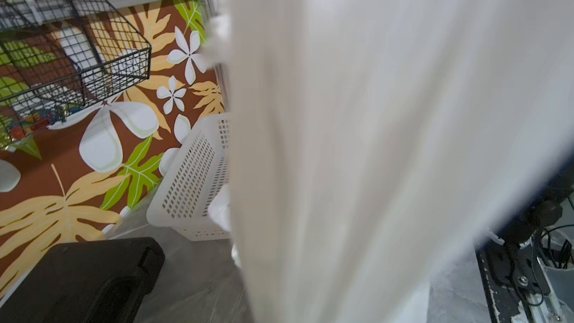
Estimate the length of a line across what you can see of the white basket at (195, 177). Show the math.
Physical size ≈ 23.4 cm
Edges: (187, 135), (188, 238)
Size in pixels = sqrt((188 - 187)^2 + (238 - 135)^2) = 103 px
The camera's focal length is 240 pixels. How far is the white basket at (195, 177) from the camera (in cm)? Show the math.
Depth = focal length * physical size / size in pixels = 240 * 23.4 / 103 = 54.5 cm
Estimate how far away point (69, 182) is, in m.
0.462
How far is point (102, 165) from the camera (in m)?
0.515
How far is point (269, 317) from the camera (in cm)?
6.7
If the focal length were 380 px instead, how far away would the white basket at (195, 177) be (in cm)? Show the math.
Depth = focal length * physical size / size in pixels = 380 * 23.4 / 103 = 86.3 cm
